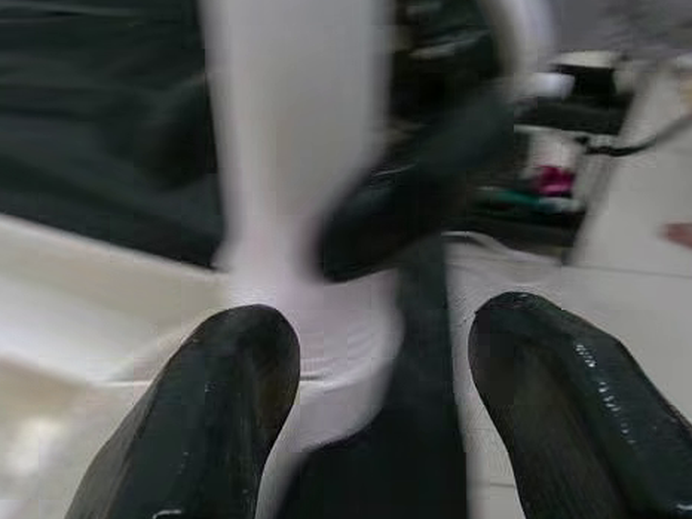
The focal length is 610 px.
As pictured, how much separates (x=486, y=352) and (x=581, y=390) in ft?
0.091

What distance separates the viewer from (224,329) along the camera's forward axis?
0.083 meters

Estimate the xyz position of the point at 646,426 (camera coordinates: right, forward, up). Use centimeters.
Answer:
(3.1, 6.1, -1.7)

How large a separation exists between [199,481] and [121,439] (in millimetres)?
12

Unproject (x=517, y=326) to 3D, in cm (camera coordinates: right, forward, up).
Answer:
(2.4, 8.4, -1.0)

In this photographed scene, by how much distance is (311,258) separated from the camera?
0.160m

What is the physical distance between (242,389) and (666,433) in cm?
4.7

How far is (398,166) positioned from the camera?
0.477ft

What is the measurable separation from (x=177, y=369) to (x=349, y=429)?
13.2 cm

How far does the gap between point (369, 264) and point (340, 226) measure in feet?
0.041

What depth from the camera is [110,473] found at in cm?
6.0

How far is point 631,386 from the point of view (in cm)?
6.7

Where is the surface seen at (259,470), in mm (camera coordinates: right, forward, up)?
(-12, 82, -30)

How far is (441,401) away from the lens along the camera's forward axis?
0.204 metres

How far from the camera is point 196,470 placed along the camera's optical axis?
0.058m

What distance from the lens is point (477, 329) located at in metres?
0.098

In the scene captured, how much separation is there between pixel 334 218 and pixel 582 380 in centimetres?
8.8

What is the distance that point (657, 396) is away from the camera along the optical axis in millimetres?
66
